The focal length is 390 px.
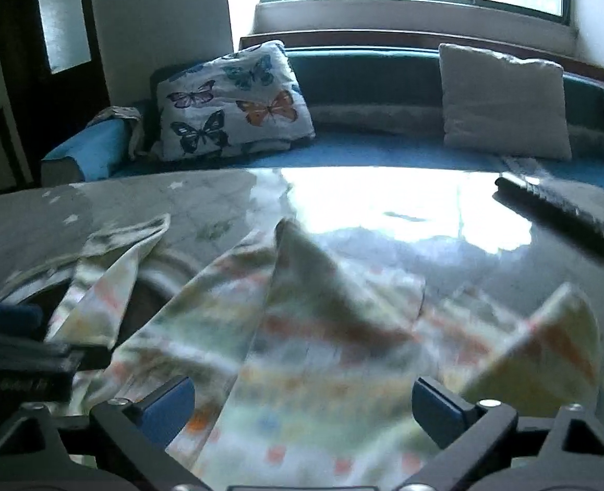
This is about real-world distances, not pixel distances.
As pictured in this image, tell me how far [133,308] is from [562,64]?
2.450 meters

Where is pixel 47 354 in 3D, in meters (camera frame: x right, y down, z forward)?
(-0.121, 0.048, 0.150)

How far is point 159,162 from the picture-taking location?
1.536 m

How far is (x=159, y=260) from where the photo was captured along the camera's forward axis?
35.2 centimetres

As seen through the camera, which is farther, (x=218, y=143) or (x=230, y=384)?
(x=218, y=143)

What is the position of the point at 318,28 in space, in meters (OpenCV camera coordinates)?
(0.104, -1.362, 2.166)

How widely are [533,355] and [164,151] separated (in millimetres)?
1522

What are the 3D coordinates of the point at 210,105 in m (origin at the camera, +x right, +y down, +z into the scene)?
(-0.374, -0.586, 1.508)

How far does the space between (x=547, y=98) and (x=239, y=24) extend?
1577 mm

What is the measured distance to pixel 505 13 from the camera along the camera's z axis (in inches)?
74.90

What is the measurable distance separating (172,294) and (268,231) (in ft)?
0.332

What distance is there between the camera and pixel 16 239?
43.3 cm

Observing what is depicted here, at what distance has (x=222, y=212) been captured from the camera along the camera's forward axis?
42.0 centimetres

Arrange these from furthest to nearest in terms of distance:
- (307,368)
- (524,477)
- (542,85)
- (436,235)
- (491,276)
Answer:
(542,85) → (436,235) → (491,276) → (307,368) → (524,477)

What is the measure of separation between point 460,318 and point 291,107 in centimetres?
143.5

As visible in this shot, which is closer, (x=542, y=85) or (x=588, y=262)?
(x=588, y=262)

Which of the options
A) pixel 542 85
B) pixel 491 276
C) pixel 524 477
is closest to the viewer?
pixel 524 477

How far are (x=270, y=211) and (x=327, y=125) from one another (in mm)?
1421

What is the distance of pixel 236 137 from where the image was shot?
148.9cm

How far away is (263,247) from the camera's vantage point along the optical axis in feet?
1.081

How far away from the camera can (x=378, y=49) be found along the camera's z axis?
5.462 ft

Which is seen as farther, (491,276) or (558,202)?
(558,202)

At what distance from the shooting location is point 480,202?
0.407m
